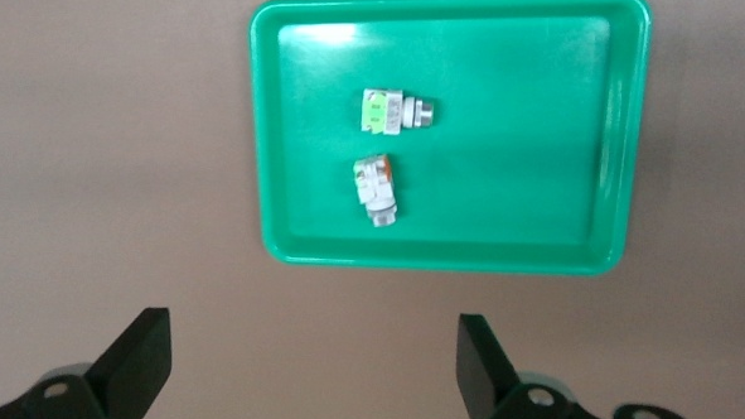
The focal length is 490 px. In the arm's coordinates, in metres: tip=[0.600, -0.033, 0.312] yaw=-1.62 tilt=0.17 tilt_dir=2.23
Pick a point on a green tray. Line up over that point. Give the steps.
Green tray: pixel (516, 182)
Where the gripper would land: (374, 162)
Gap right in the picture ≈ 0.132 m
Gap up in the picture ≈ -0.024 m
Picture right, in the arm's axes = (cos(yaw), sin(yaw)) = (cos(-1.62), sin(-1.62)) = (-0.049, -0.999)
Picture up, in the arm's axes = (-sin(yaw), cos(yaw)) = (0.999, -0.049)
Move = gap right × picture right + gap up × picture up = 0.132 × (-0.049, -0.999) + (-0.024) × (0.999, -0.049) = (-0.030, -0.131) m
Goal = tip + move = (0.600, -0.033) + (-0.030, -0.131) = (0.570, -0.164) m
Distance to move = √((-0.030)² + (-0.131)²) = 0.134 m
Lined up to begin with (within 0.02 m)? 0.134 ≥ 0.02, so no
